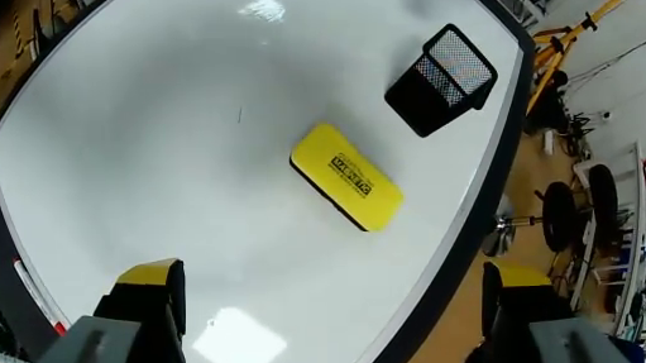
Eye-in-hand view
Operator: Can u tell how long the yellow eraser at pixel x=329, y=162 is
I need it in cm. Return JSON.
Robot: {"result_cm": 11.1}
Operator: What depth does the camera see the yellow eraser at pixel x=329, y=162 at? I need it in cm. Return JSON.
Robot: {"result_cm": 24.3}
